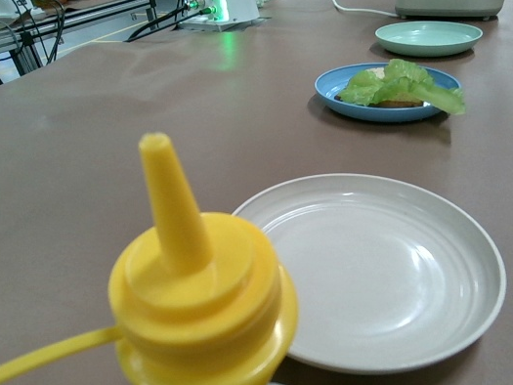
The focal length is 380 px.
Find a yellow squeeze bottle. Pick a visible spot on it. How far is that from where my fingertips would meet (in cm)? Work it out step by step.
Where the fingertips would meet: pixel (240, 369), depth ≈ 16.4 cm
Yellow squeeze bottle: pixel (202, 299), depth ≈ 7.9 cm
Ahead = object depth − fingertip depth = 7.9 − 16.4 = -8.5 cm
Right of the fingertips ≈ -0.2 cm
Down from the fingertips ≈ -4.6 cm
Total distance = √(ahead² + right² + down²) = √((-8.5)² + (-0.2)² + (-4.6)²) = 9.7 cm
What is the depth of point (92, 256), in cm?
31.8
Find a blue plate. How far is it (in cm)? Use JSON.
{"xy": [331, 83], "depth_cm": 56.3}
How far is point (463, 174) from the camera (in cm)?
38.4
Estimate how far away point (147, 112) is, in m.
0.559
